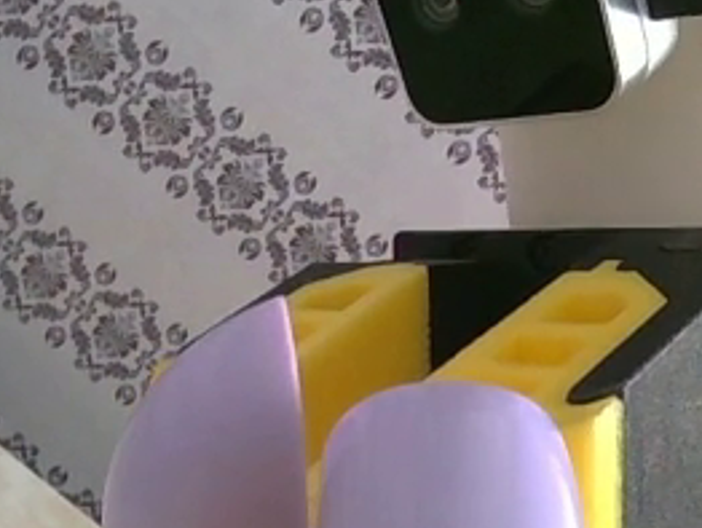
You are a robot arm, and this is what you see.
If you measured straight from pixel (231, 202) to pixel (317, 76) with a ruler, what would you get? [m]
Looks like 0.10 meters.
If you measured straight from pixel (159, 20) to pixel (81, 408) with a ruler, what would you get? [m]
Looks like 0.26 meters.
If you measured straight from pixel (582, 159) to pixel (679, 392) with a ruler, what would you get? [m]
Looks like 0.08 meters.
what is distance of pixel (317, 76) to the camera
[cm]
Roughly 65 centimeters.
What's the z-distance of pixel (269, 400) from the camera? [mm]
It's about 92 millimeters away.
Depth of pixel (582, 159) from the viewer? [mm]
185 millimeters.
